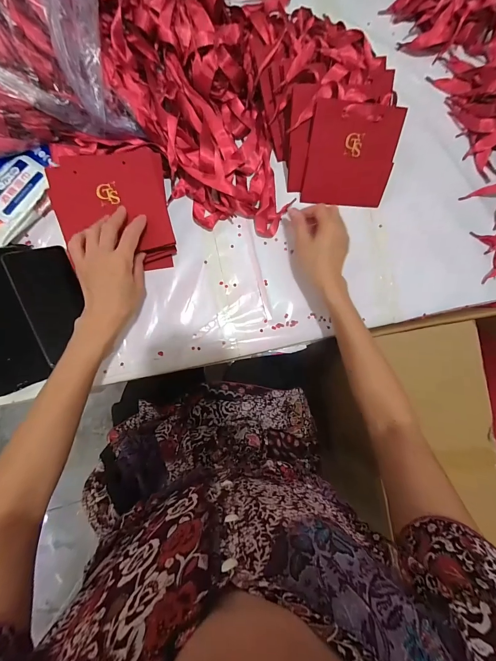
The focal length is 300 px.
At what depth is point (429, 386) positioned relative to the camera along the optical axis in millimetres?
567

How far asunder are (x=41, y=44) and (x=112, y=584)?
0.57 metres

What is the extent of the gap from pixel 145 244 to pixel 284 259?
21.7cm

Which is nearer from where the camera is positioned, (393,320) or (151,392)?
(393,320)

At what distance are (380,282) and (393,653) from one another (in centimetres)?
46.2

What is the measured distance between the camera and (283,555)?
0.23 m

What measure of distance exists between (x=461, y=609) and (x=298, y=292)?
1.286 feet

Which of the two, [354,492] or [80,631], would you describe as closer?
[80,631]

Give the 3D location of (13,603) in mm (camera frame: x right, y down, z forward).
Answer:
(-189, 221, 239)

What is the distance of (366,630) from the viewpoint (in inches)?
7.43

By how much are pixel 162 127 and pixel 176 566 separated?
521 mm

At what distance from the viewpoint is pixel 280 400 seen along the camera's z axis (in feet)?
1.88

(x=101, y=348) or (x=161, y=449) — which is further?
(x=161, y=449)

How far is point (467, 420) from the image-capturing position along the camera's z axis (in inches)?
20.06

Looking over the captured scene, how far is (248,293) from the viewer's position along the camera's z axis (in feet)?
1.56

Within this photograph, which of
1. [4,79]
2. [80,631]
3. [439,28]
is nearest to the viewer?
[80,631]

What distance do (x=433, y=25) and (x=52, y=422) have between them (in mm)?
839

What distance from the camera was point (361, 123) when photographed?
43.8cm

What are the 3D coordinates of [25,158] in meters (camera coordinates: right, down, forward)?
(-0.320, -0.247, 0.425)

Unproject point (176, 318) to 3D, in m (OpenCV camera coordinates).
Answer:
(-0.111, -0.018, 0.462)

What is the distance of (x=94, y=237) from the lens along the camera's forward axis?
1.203 feet

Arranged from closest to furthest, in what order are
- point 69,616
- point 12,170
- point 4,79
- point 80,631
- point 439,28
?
point 80,631
point 69,616
point 4,79
point 12,170
point 439,28

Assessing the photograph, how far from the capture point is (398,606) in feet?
0.66
